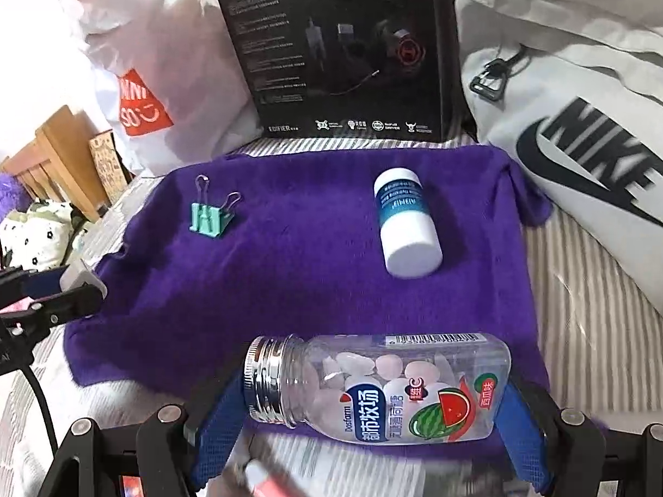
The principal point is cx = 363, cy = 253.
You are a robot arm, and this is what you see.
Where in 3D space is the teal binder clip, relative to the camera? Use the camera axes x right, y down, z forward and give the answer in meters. [-0.143, -0.036, 0.269]
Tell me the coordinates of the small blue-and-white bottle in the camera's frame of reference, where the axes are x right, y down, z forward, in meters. [0.021, -0.018, 0.199]
